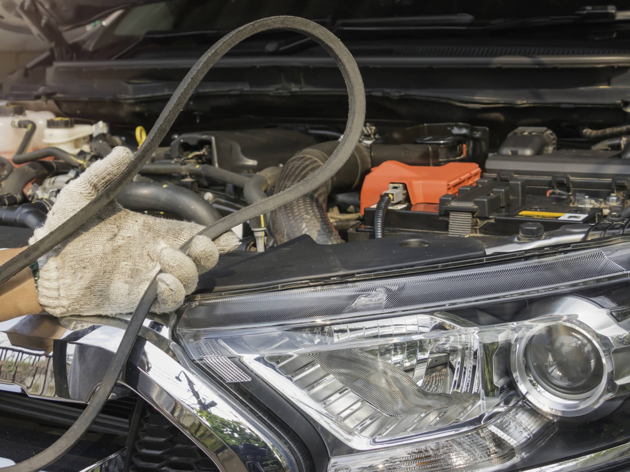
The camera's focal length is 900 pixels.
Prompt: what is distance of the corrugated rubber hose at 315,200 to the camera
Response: 111.0 cm

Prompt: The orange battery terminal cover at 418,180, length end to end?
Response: 15.4 cm

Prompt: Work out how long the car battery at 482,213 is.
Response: 28.1 cm

